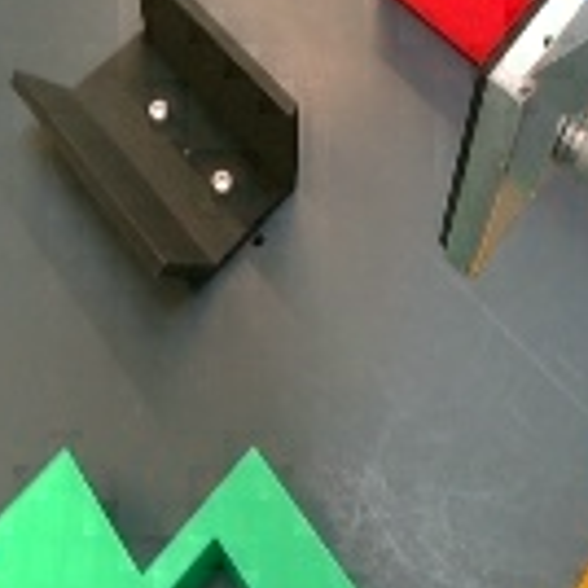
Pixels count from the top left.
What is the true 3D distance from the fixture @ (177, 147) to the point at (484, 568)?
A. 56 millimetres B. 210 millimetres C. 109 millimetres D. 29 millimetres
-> B.
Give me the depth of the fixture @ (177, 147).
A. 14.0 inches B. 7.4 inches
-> A.
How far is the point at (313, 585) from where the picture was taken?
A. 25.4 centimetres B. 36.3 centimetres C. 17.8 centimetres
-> A.
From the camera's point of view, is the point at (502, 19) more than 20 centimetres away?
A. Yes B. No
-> A.
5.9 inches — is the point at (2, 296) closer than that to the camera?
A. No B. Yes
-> A.
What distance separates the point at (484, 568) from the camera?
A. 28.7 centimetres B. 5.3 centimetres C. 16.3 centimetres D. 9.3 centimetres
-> A.
